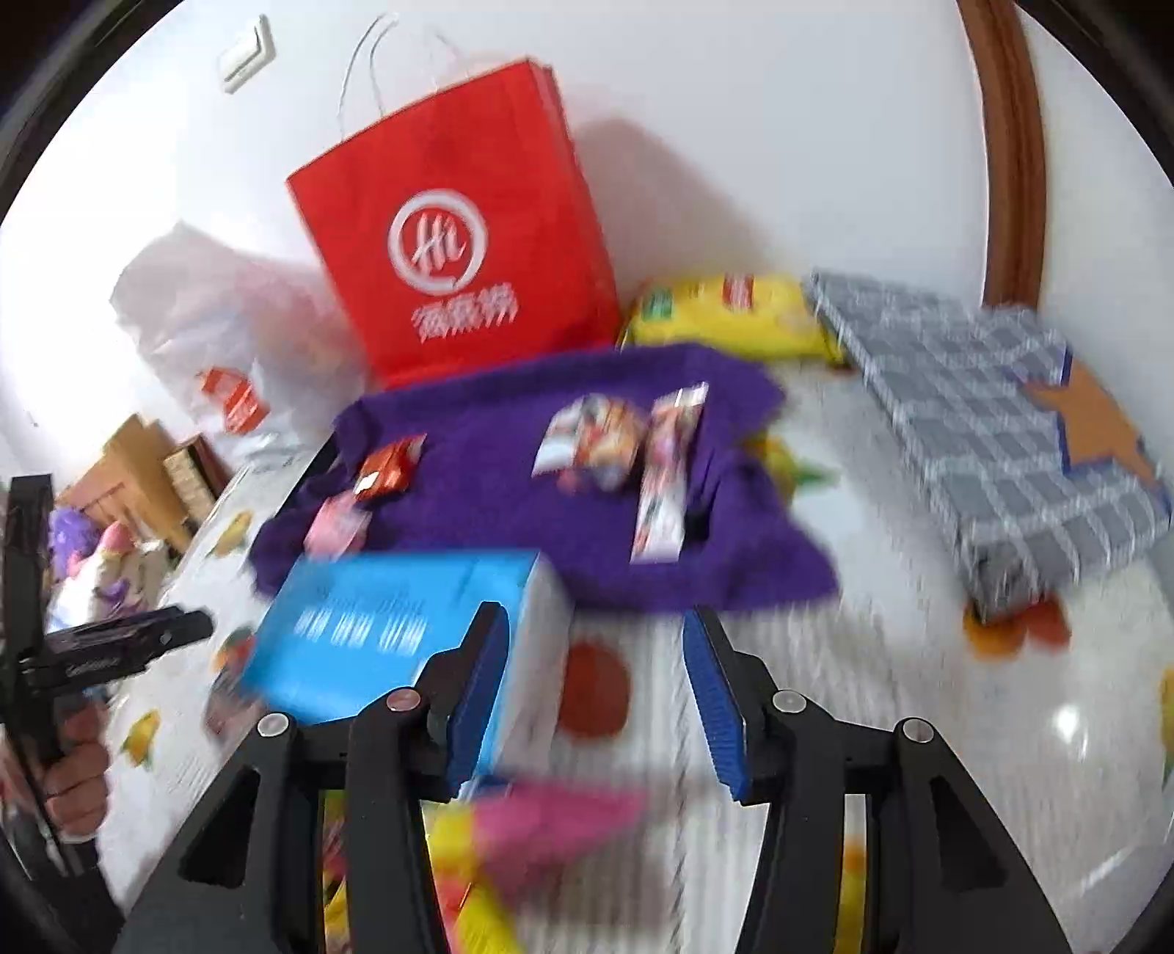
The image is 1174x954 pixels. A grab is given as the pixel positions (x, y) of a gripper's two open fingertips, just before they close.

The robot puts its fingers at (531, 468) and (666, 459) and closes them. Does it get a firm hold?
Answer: Yes

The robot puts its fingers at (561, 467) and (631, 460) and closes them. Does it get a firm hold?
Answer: No

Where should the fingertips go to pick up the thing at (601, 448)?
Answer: [[523, 484], [660, 441]]

